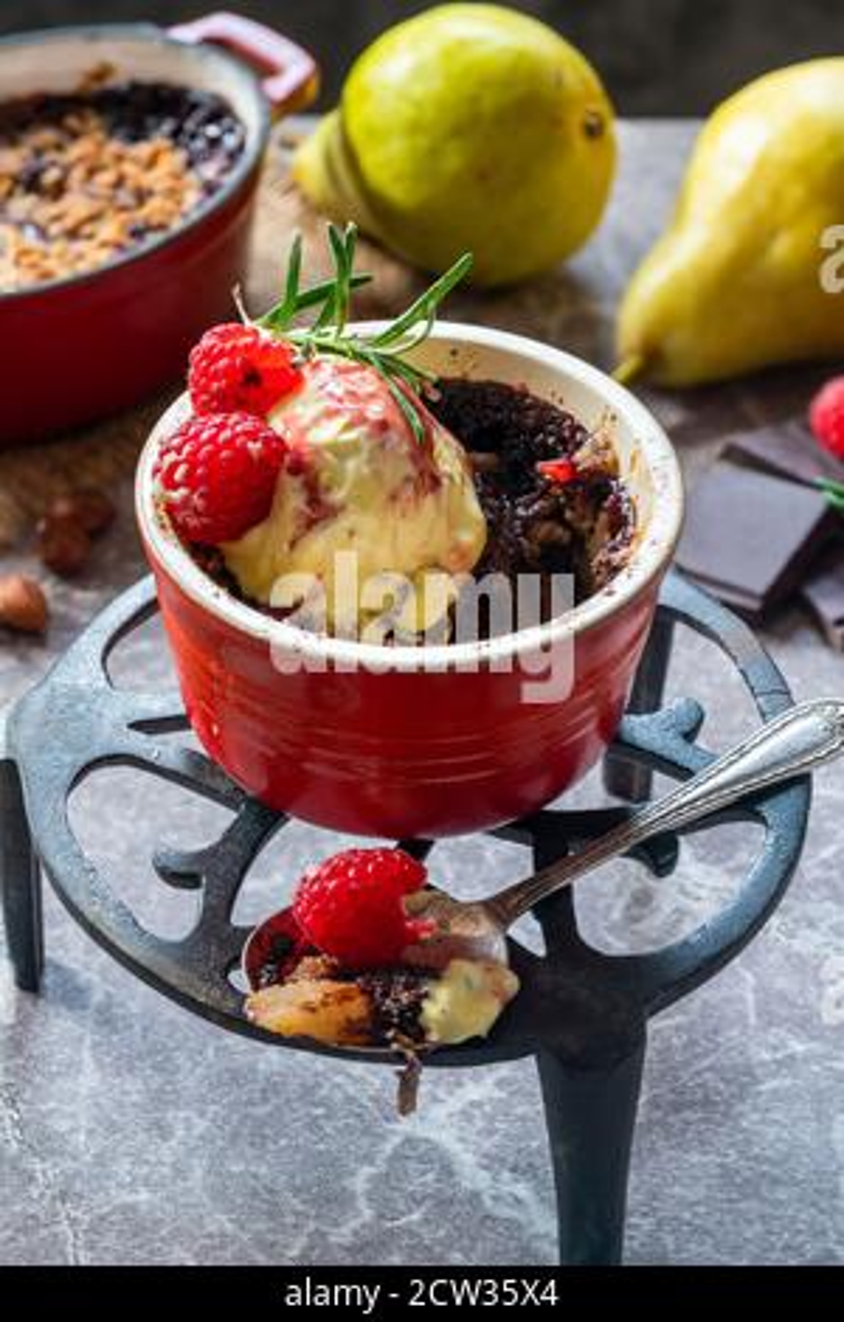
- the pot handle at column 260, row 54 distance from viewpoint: 85.1 cm.
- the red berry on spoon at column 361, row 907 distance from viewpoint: 57.7 cm.
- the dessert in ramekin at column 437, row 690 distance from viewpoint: 56.7 cm.
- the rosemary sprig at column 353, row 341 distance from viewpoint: 59.4 cm.
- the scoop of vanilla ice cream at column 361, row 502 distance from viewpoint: 57.4 cm.
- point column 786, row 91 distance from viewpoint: 81.5 cm.
